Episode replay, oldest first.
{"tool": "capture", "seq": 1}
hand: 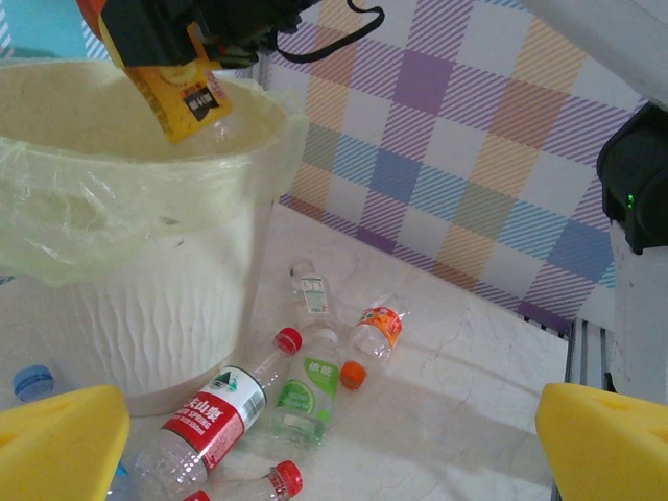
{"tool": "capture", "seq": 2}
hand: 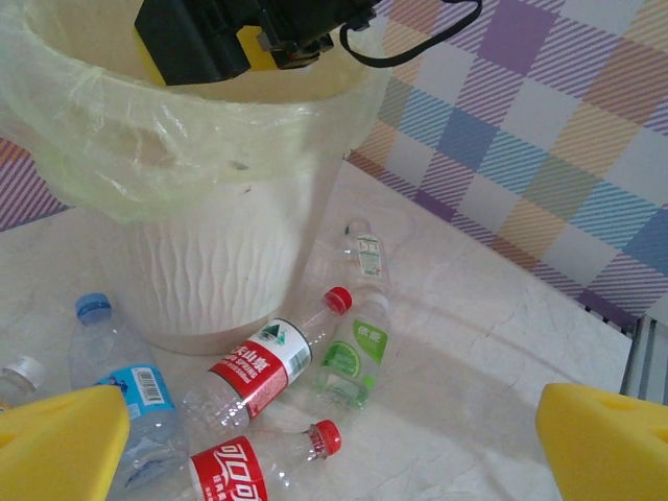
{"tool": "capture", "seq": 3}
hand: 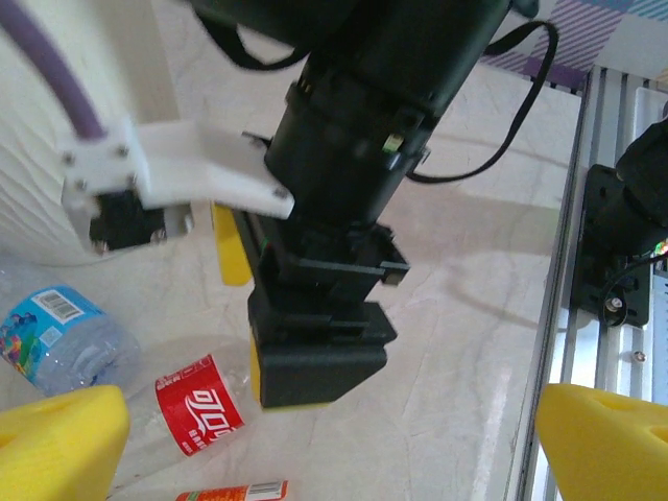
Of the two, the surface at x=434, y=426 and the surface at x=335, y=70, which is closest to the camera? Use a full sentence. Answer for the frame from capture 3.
Of the surface at x=434, y=426 and the surface at x=335, y=70, the lower depth value goes to the surface at x=335, y=70.

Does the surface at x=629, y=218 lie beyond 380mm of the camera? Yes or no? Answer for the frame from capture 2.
yes

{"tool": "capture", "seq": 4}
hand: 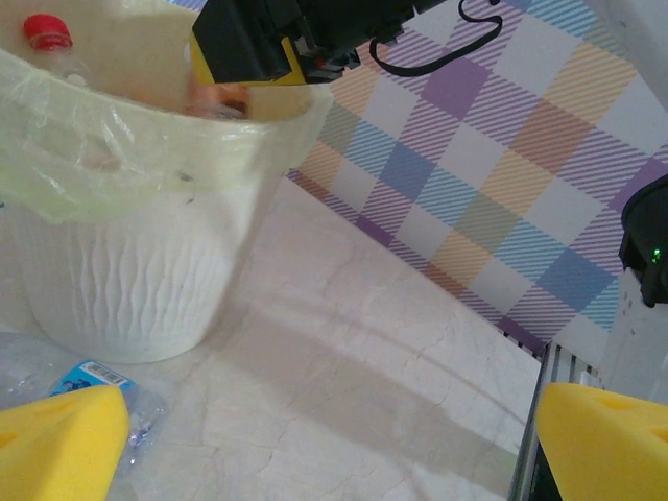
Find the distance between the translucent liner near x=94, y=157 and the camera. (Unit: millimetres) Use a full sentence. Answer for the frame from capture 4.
Looking through the camera, the translucent liner near x=94, y=157 is about 244mm away.

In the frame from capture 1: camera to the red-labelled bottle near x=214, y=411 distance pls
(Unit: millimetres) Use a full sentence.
The red-labelled bottle near x=214, y=411 has a depth from the camera of 383mm.

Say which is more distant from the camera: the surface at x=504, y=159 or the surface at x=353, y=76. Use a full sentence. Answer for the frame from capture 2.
Of the pair the surface at x=504, y=159 and the surface at x=353, y=76, the one farther out is the surface at x=504, y=159.

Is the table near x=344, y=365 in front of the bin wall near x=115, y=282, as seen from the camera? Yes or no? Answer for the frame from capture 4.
no

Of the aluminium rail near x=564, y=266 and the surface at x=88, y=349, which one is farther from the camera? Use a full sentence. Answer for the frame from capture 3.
Of the pair the surface at x=88, y=349 and the aluminium rail near x=564, y=266, the one farther out is the aluminium rail near x=564, y=266.

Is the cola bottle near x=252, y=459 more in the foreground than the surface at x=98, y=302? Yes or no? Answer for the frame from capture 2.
yes

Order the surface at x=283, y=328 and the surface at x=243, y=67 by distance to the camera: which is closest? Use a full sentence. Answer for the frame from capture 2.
The surface at x=283, y=328 and the surface at x=243, y=67 differ in depth, and the closer of them is the surface at x=243, y=67.

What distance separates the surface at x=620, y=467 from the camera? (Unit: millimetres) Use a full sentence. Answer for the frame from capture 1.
The surface at x=620, y=467 is at a depth of 69mm.

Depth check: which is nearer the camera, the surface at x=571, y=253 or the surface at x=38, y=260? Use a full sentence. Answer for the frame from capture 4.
Depth-wise, of the surface at x=571, y=253 and the surface at x=38, y=260, the nearer is the surface at x=38, y=260.

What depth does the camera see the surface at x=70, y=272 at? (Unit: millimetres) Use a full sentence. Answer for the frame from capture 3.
Looking through the camera, the surface at x=70, y=272 is about 400mm away.

